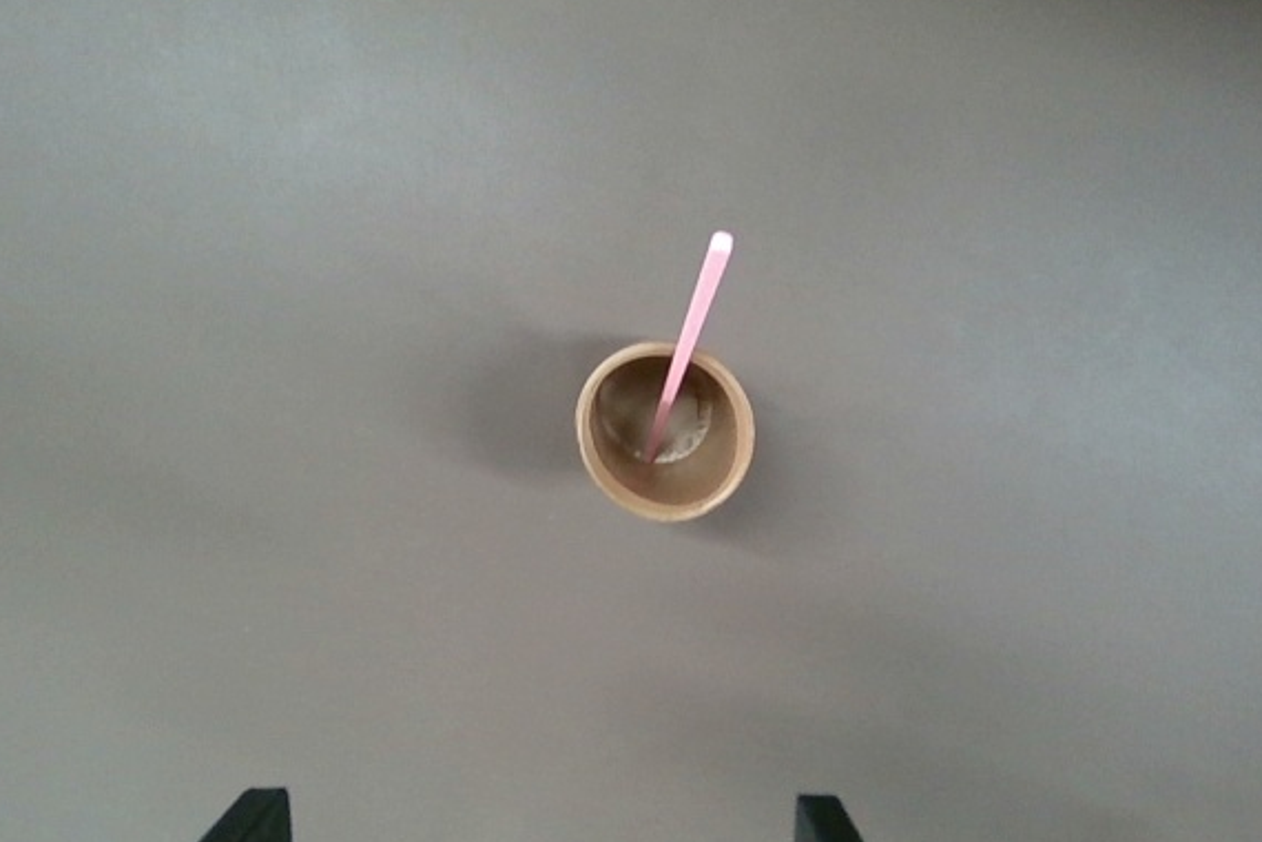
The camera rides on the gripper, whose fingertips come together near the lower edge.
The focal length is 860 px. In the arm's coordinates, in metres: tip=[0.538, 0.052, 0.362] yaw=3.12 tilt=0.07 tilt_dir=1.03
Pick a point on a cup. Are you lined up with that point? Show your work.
Cup: at (634, 486)
Where the gripper would land: (605, 493)
Offset right in the picture ~ 0.017 m
Offset up in the picture ~ 0.018 m
Picture right, in the arm's axes = (cos(yaw), sin(yaw)) = (cos(3.12), sin(3.12)) = (-1.000, 0.022)
Picture up, in the arm's axes = (-sin(yaw), cos(yaw)) = (-0.022, -1.000)
Move = offset right * picture right + offset up * picture up = 0.017 * (-1.000, 0.022) + 0.018 * (-0.022, -1.000) = (-0.017, -0.018) m
Goal = tip + move = (0.538, 0.052) + (-0.017, -0.018) = (0.521, 0.034) m
Length of the move = sqrt((-0.017)**2 + (-0.018)**2) = 0.025 m
Lined up (within 0.02 m)? 0.025 >= 0.02, so no
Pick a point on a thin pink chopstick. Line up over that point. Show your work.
Thin pink chopstick: at (722, 242)
Where the gripper would land: (605, 493)
Offset right in the picture ~ 0.047 m
Offset up in the picture ~ 0.122 m
Picture right, in the arm's axes = (cos(yaw), sin(yaw)) = (cos(3.12), sin(3.12)) = (-1.000, 0.022)
Picture up, in the arm's axes = (-sin(yaw), cos(yaw)) = (-0.022, -1.000)
Move = offset right * picture right + offset up * picture up = 0.047 * (-1.000, 0.022) + 0.122 * (-0.022, -1.000) = (-0.050, -0.121) m
Goal = tip + move = (0.538, 0.052) + (-0.050, -0.121) = (0.488, -0.069) m
Length of the move = sqrt((-0.050)**2 + (-0.121)**2) = 0.131 m
Lined up to begin with (within 0.02 m)? 0.131 >= 0.02, so no
